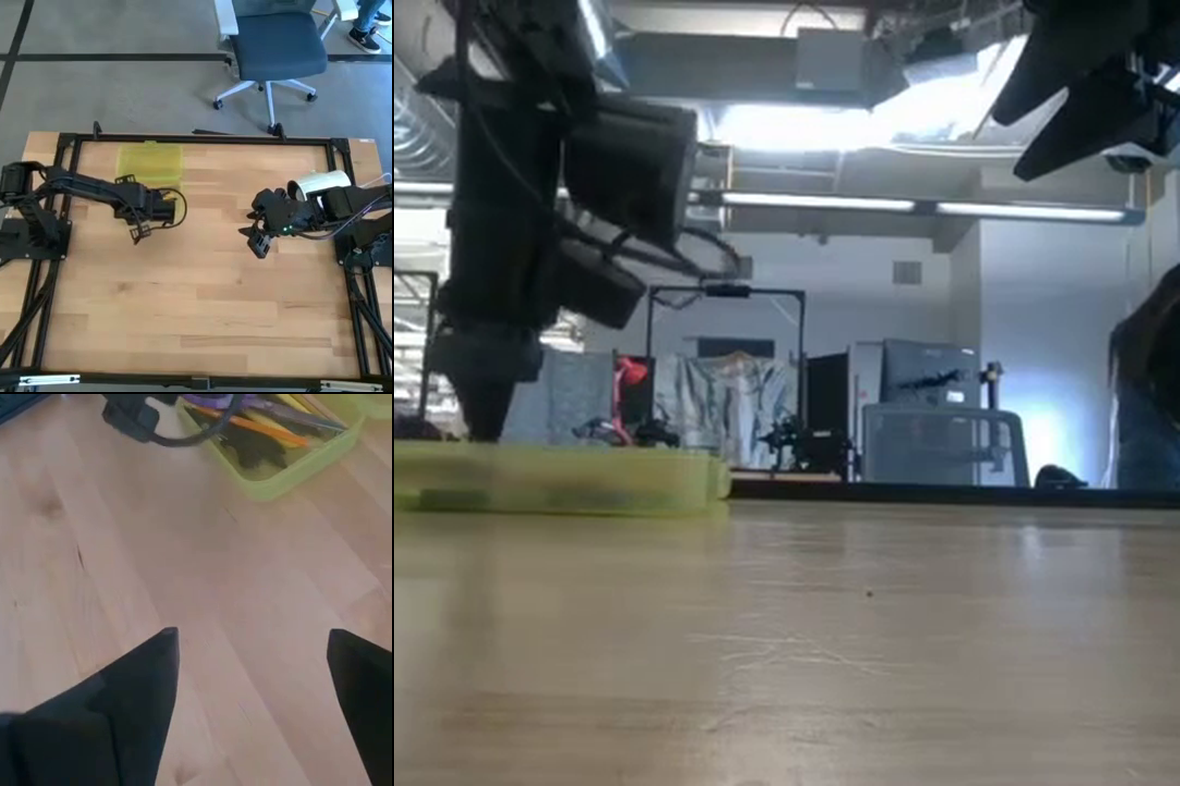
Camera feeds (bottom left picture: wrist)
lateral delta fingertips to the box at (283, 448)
2.4 inches to the right

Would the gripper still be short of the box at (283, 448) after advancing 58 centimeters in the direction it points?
No

